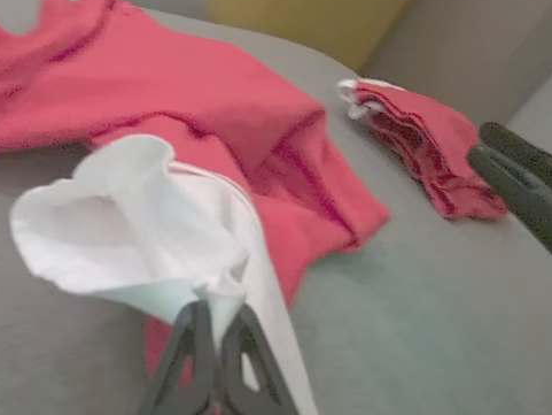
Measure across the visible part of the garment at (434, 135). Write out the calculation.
Physical size ≈ 6.0 cm
Edges: (405, 164), (459, 113)
Size in the image = √((459 − 405)² + (164 − 113)²) = 74 px
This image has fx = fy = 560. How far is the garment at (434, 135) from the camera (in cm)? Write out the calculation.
Distance = focal length × physical size / size in the image = 560 × 6.0 / 74 = 45.4 cm
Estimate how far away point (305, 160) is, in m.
0.32
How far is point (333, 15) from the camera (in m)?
0.87
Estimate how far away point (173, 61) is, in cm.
28.3
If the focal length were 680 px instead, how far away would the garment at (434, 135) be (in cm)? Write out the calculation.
Distance = focal length × physical size / size in the image = 680 × 6.0 / 74 = 55.1 cm
